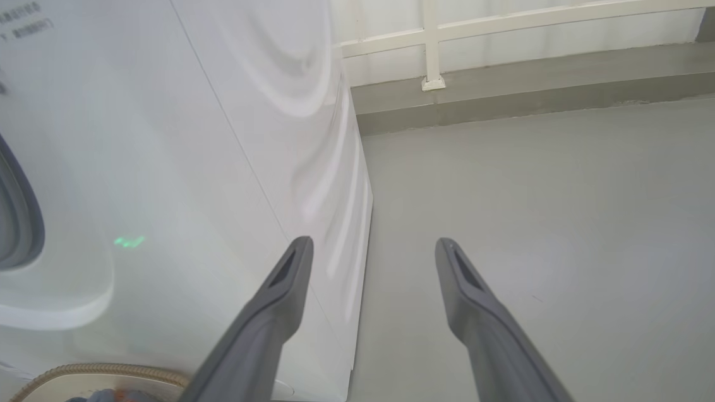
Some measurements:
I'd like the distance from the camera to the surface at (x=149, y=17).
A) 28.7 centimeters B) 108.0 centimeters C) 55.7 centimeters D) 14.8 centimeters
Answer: D) 14.8 centimeters
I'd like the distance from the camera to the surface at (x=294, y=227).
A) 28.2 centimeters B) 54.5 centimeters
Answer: A) 28.2 centimeters
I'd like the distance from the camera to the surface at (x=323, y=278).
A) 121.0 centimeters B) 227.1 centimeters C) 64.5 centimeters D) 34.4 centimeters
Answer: D) 34.4 centimeters
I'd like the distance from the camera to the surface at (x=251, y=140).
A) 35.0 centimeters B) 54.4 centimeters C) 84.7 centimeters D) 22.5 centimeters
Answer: D) 22.5 centimeters
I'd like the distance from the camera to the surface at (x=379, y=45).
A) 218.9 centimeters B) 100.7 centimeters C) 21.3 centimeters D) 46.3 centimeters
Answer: B) 100.7 centimeters
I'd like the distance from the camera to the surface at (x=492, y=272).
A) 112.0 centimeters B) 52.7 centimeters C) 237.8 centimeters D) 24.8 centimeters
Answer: B) 52.7 centimeters
